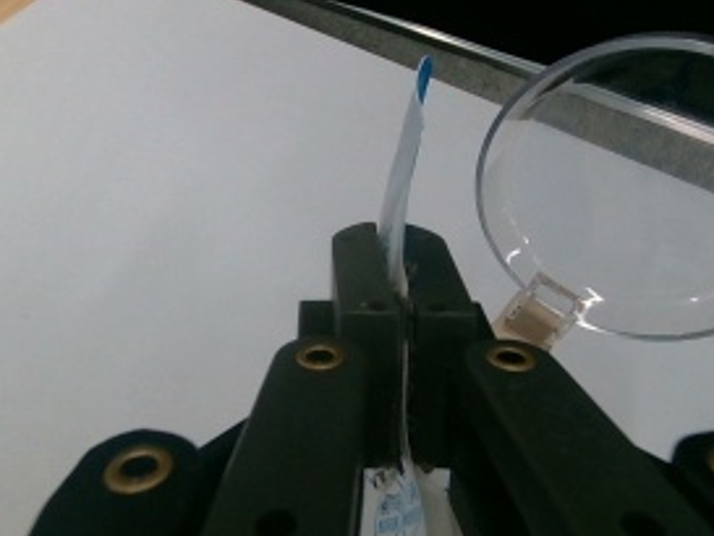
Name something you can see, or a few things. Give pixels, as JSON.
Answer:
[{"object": "pouch", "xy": [401, 168]}, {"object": "lid", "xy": [660, 189]}]

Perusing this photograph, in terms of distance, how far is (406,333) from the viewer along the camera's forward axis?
9.2 centimetres

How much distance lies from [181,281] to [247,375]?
59 mm

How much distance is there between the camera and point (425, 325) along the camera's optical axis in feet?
0.29

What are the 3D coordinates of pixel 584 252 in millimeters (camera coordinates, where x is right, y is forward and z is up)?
(65, 163, 4)

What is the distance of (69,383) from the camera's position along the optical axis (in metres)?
0.24

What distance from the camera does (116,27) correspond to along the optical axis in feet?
1.23

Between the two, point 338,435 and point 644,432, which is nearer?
point 338,435

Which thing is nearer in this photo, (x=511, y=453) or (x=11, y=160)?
(x=511, y=453)

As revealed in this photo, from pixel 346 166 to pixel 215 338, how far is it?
132 millimetres

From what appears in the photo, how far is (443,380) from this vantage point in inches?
3.52

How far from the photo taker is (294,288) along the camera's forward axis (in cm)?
28.3

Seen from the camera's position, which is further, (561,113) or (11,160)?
(11,160)

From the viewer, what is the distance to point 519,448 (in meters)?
0.06

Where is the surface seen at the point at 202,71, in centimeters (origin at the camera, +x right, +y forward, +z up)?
(-9.8, 36.2, 12.5)

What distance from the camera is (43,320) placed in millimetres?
254

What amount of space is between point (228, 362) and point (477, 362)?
0.645ft

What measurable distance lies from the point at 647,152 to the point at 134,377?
0.21 meters
